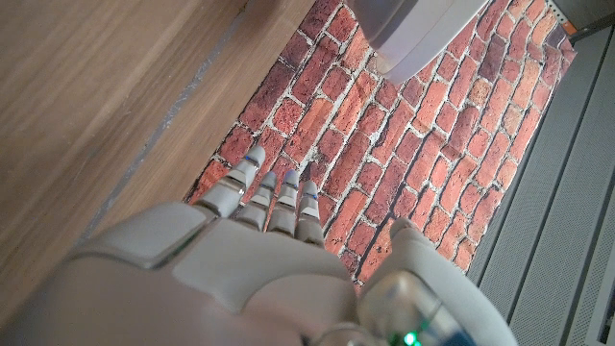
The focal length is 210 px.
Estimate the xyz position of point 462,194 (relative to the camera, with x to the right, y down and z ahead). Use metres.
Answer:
(0.490, 0.042, 0.691)

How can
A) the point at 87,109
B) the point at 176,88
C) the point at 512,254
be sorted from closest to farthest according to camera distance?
the point at 87,109 < the point at 176,88 < the point at 512,254

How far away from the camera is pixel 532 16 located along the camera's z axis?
775 millimetres

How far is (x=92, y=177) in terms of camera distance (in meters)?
0.197

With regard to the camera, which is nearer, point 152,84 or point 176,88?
point 152,84

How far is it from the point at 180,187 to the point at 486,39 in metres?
1.025

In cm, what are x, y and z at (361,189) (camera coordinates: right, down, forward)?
(14.5, 2.5, 61.1)

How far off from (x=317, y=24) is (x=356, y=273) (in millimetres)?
648

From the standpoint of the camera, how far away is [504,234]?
3.993 ft

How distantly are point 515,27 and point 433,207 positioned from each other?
2.219ft

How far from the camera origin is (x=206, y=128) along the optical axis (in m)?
0.382

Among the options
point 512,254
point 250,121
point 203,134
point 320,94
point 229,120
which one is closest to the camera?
point 203,134

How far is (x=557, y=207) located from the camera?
3.767 feet

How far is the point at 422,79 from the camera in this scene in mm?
666

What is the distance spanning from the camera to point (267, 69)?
1.734ft

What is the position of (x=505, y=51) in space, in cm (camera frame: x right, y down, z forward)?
(67.5, -41.4, 74.1)

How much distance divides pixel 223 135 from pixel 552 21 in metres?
1.225

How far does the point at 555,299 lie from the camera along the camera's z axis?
3.503 ft

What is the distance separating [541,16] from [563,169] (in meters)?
0.809

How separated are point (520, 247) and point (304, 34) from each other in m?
1.525

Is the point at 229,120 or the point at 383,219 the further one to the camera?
the point at 383,219

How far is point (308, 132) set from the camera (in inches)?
22.94
